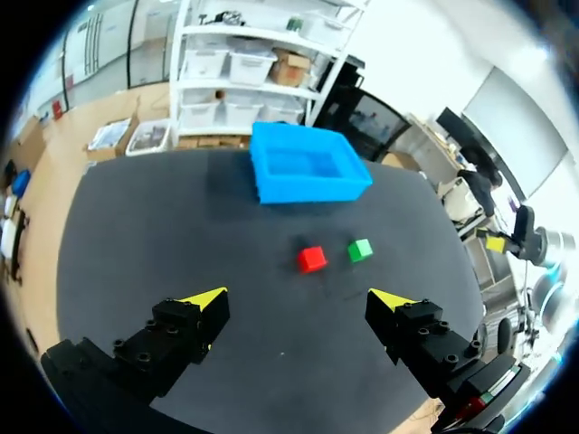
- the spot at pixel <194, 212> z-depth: 271 millimeters
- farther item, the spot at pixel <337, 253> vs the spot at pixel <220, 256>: The spot at pixel <337, 253>
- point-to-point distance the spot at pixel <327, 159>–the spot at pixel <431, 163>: 3017 millimeters
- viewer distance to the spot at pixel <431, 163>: 2474 millimeters
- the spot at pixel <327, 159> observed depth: 471 millimeters
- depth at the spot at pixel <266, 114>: 1328 millimeters
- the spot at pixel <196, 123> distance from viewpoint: 1155 millimeters
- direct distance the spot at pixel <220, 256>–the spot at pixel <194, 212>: 85 millimeters
